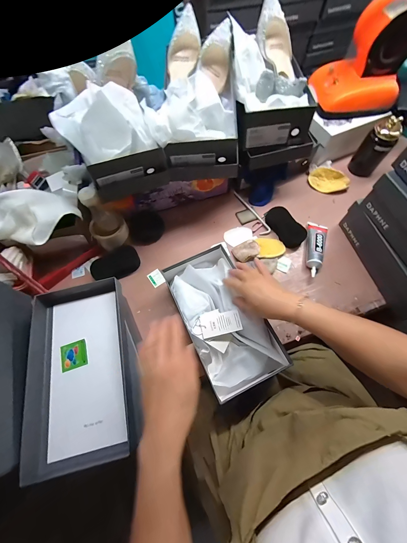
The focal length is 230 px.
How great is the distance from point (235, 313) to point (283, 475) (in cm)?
25.5

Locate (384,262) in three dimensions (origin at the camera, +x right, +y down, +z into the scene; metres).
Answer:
(0.422, -0.022, 0.527)

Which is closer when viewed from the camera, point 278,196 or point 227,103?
point 227,103

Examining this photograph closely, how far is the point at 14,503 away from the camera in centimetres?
104.6

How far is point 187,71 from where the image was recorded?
1.746ft

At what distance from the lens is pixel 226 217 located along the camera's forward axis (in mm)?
678

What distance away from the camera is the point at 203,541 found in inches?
16.79

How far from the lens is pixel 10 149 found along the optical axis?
627 mm

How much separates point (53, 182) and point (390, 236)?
857mm

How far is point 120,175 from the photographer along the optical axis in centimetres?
48.4

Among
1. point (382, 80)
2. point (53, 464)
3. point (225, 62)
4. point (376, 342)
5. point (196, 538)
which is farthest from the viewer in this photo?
point (382, 80)

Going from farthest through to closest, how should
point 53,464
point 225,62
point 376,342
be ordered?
point 225,62 > point 53,464 > point 376,342

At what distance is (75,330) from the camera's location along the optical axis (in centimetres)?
48.9

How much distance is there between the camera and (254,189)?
0.661 m

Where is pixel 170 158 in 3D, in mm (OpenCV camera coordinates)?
(-73, -252, 502)

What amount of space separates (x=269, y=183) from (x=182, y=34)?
15.30 inches

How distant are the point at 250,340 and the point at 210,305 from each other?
10.6 centimetres

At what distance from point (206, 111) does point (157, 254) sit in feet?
1.179

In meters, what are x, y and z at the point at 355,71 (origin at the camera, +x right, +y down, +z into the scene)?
(0.412, -0.540, 0.609)

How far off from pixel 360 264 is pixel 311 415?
447mm

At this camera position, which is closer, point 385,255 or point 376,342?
point 376,342

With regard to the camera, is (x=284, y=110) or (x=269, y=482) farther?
(x=284, y=110)

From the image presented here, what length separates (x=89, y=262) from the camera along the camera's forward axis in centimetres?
63.0
